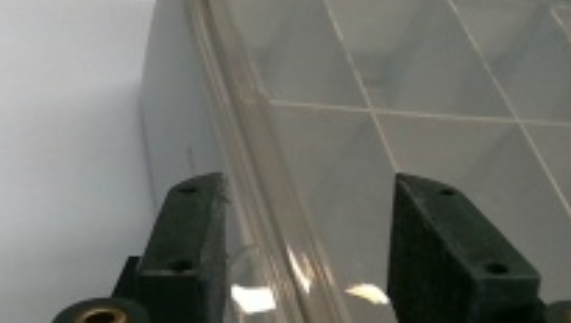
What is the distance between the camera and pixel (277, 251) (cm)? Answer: Roughly 10.6 cm.
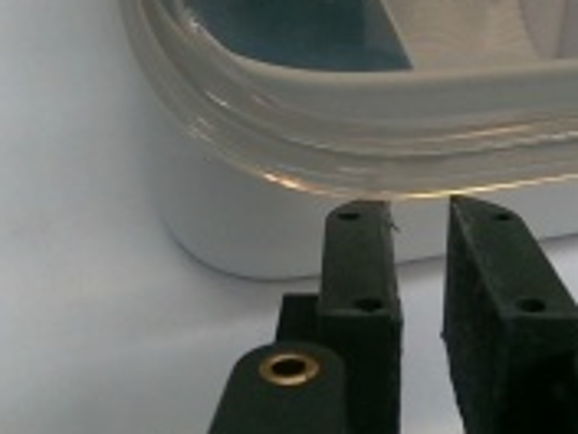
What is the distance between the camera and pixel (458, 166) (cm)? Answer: Roughly 14.0 cm.
